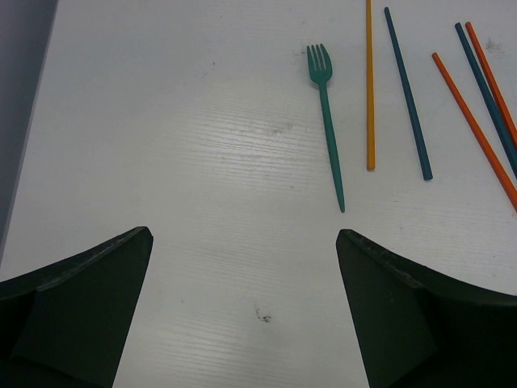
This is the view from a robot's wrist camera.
TCP lateral offset to the teal fork at x=327, y=121 (mm) = 77 to the right
measured depth of the chopsticks at x=370, y=81 (mm) = 320
TCP lateral offset to the chopsticks at x=370, y=81 (mm) = 122 to the right
